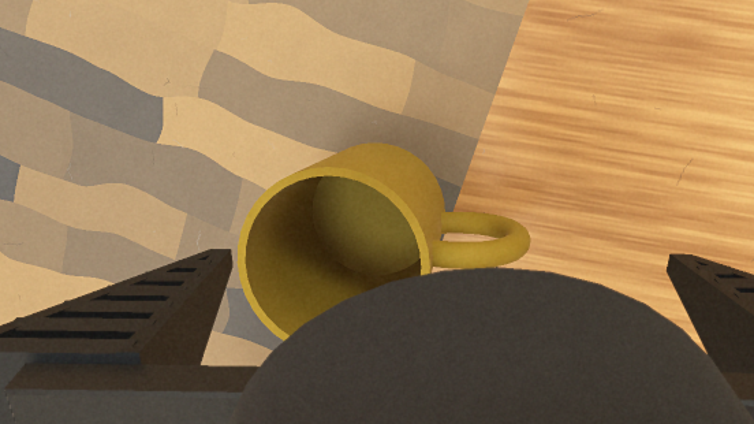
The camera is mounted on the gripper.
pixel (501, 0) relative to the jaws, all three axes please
1.4 inches right, 1.2 inches up, 7.1 inches forward
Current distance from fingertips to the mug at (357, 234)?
approximately 7.0 inches
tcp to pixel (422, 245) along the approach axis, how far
approximately 2.8 inches
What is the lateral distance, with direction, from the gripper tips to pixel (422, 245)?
0.1 inches left
